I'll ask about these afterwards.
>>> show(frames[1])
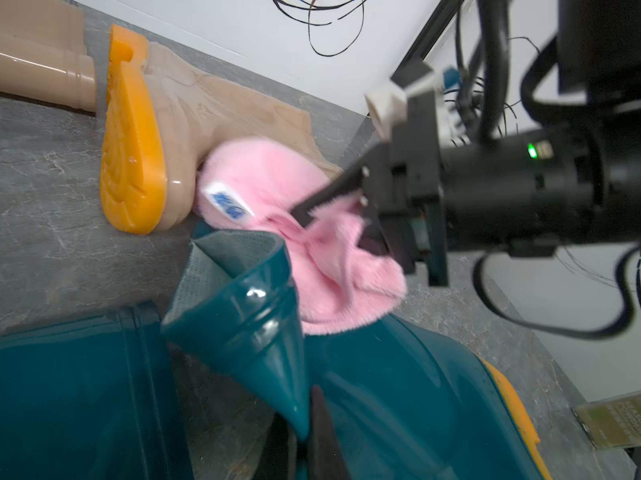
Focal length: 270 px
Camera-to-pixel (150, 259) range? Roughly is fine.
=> 187 mm.
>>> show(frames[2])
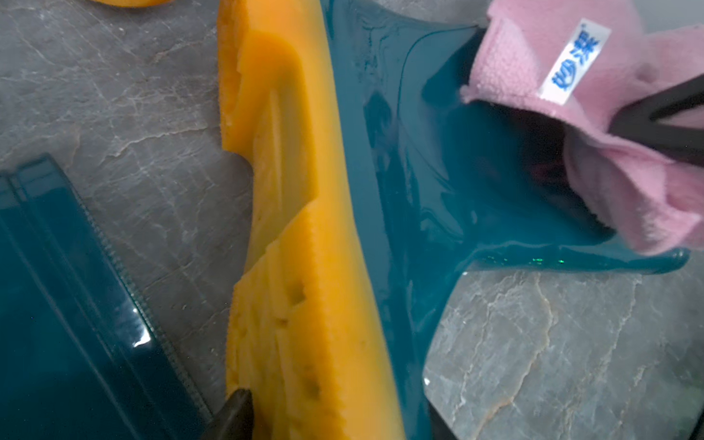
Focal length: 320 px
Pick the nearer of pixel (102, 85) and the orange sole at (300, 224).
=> The orange sole at (300, 224).
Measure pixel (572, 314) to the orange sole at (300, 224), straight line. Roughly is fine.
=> 205 mm.
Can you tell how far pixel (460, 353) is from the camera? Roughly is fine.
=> 169 mm.
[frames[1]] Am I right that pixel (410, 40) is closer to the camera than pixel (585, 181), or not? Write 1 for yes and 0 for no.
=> 0
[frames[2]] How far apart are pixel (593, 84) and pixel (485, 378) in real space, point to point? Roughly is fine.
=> 147 mm.
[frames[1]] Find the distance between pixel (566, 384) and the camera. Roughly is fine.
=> 394 mm.
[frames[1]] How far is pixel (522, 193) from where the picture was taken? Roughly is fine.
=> 123 mm.
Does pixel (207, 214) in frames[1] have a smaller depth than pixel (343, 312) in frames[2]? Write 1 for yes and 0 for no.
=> 0
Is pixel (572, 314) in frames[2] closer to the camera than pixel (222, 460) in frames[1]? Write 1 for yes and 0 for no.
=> 0
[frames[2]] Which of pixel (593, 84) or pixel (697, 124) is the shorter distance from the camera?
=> Pixel (697, 124).
